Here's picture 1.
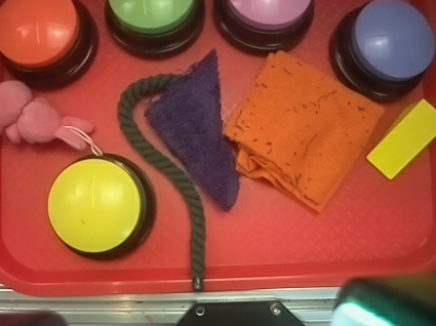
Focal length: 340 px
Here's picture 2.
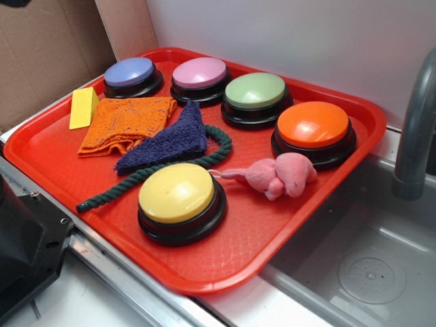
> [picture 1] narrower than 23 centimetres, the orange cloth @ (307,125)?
yep
